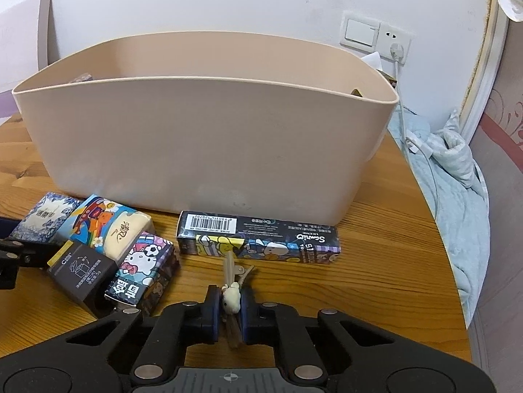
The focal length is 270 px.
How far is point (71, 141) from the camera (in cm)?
16.3
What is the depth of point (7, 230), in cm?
17.2
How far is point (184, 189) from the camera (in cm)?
18.2
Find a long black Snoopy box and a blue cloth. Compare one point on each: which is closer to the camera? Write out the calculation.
Long black Snoopy box: pixel (257, 239), depth ≈ 17.8 cm
Blue cloth: pixel (450, 178), depth ≈ 40.4 cm
Comparison: 17.8 < 40.4
Closer: long black Snoopy box
